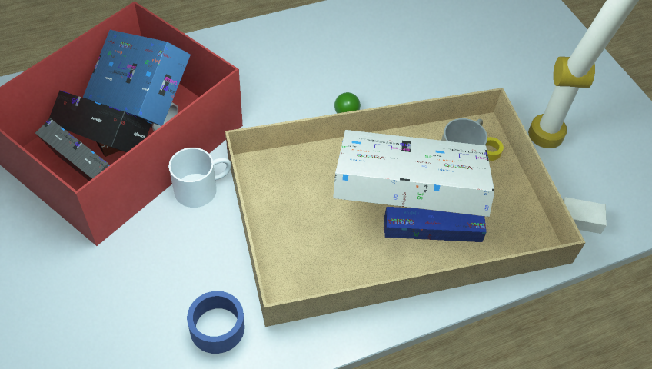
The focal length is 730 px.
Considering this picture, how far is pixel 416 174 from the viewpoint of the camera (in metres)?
1.300

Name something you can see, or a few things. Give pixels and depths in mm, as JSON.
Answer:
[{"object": "mug", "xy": [193, 170], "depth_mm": 1471}, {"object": "box", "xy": [433, 224], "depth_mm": 1390}, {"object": "ball", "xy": [347, 103], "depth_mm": 1550}]

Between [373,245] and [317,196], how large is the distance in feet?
0.512

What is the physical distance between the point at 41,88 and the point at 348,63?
0.672 m

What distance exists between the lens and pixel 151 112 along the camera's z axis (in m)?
1.373

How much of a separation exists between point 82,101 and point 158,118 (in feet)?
0.537

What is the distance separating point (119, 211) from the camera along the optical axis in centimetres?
137.0

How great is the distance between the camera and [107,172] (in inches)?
50.18

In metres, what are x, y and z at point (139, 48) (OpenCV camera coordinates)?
(-0.360, -0.262, 1.407)

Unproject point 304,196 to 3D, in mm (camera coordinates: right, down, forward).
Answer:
(-42, 24, 1461)

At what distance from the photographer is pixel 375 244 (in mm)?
1402

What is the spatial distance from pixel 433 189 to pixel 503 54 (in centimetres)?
60.6

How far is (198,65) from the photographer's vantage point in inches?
59.83

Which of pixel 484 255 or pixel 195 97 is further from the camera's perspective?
pixel 195 97

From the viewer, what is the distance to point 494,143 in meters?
1.551

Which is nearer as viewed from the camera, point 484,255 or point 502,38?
point 484,255

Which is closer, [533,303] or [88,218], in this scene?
[88,218]

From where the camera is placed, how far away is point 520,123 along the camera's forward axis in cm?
150.8
